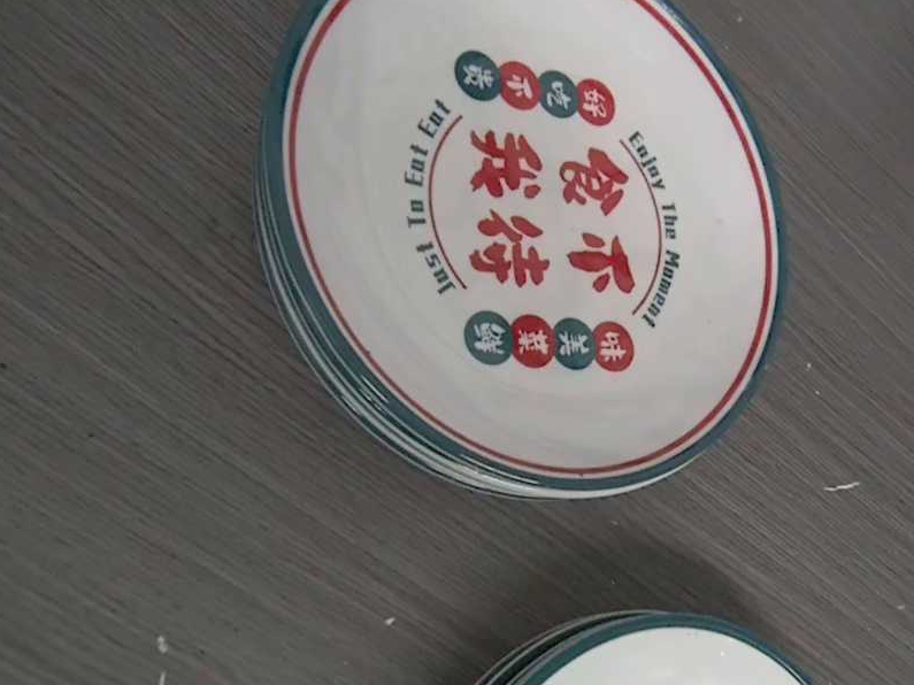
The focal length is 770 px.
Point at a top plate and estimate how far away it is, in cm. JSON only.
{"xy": [512, 147], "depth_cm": 28.3}
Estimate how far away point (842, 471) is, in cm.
37.0
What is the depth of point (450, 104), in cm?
27.6
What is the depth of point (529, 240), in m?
0.278
